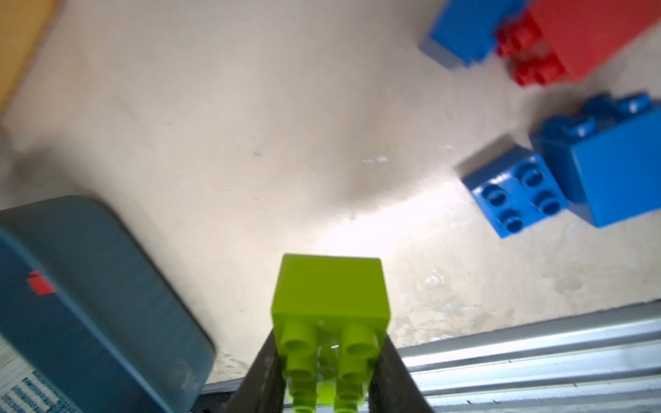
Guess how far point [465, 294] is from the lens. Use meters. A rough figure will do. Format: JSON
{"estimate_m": 0.16}
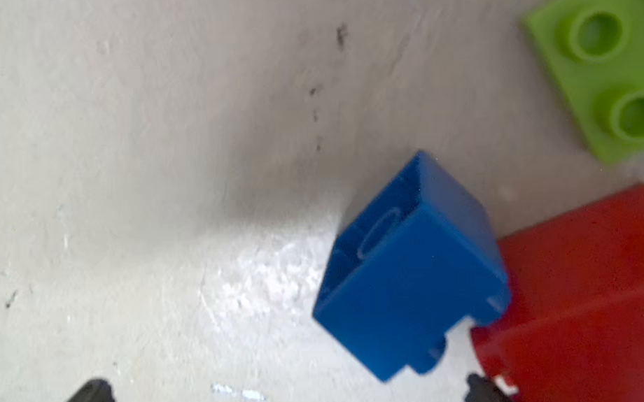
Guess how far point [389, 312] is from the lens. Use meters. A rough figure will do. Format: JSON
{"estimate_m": 0.09}
